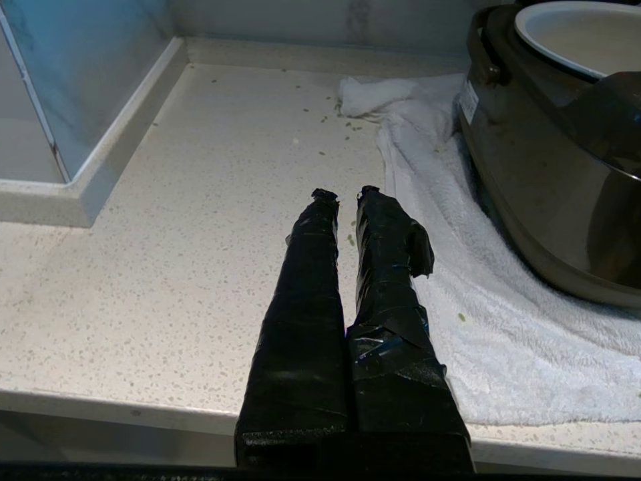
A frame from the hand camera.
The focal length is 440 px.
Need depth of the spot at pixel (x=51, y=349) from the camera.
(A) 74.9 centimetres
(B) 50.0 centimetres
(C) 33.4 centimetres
(C)
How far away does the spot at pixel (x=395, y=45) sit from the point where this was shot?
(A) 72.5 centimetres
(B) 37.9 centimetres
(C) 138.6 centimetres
(A)
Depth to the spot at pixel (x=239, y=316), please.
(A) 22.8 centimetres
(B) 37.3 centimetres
(B)
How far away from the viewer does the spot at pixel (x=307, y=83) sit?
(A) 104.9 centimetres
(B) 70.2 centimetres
(B)
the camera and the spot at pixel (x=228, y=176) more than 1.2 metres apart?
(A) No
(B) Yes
(A)
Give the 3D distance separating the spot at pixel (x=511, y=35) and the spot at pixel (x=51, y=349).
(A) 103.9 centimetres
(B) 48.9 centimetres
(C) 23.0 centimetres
(B)
